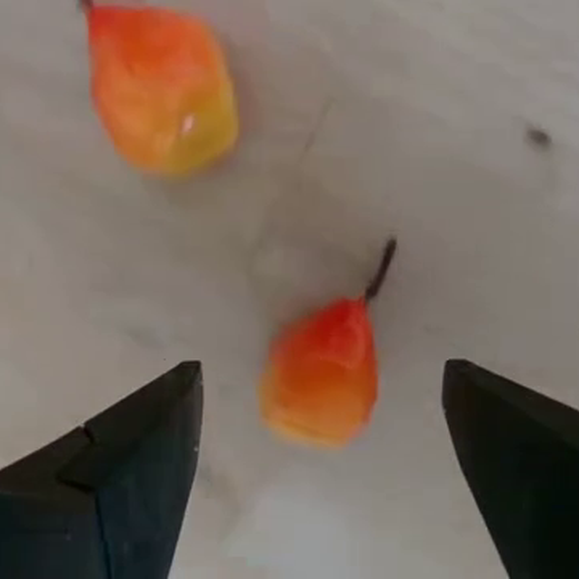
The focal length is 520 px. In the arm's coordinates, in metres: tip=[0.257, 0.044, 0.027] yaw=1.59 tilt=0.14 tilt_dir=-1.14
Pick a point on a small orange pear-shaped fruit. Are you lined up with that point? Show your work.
Small orange pear-shaped fruit: pixel (322, 369)
Going straight down, the gripper lands at: (323, 345)
Error right in the picture ≈ 0.000 m
Error up in the picture ≈ -0.005 m
Picture right, in the arm's axes = (cos(yaw), sin(yaw)) = (cos(1.59), sin(1.59)) = (-0.019, 1.000)
Picture up, in the arm's axes = (-sin(yaw), cos(yaw)) = (-1.000, -0.019)
Move = error right × picture right + error up × picture up = 0.000 × (-0.019, 1.000) + (-0.005) × (-1.000, -0.019) = (0.005, 0.000) m
Target = tip + move = (0.257, 0.044) + (0.005, 0.000) = (0.262, 0.044) m
Length of the move = √(0.005² + 0.000²) = 0.005 m
Lined up (within 0.02 m)? 0.005 < 0.02, so yes
